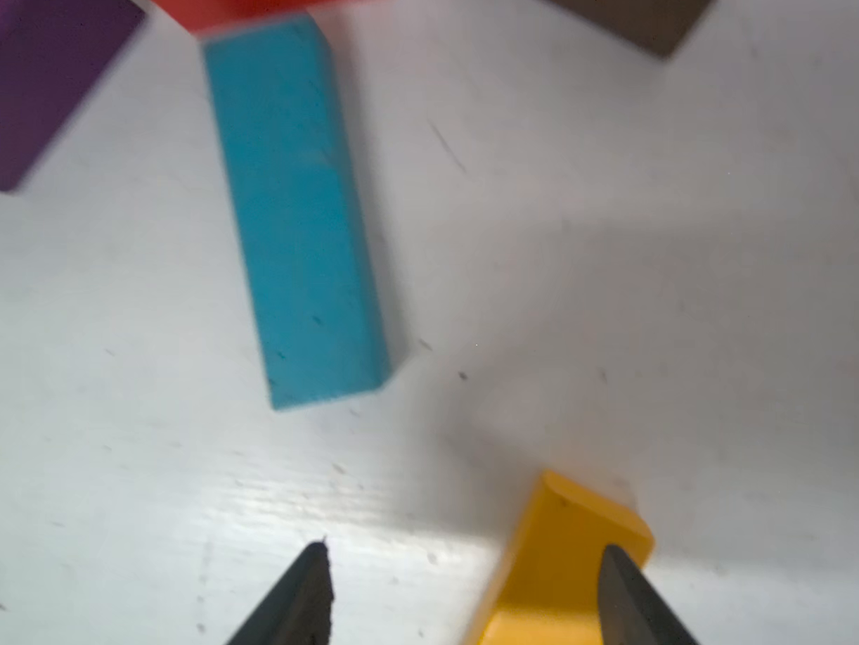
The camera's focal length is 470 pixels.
Operator: How far left or right, up or down, and forward or back must the fingertips move to reach the orange bar seen at (540,613)?
Robot: right: 22 mm, down: 30 mm and forward: 11 mm
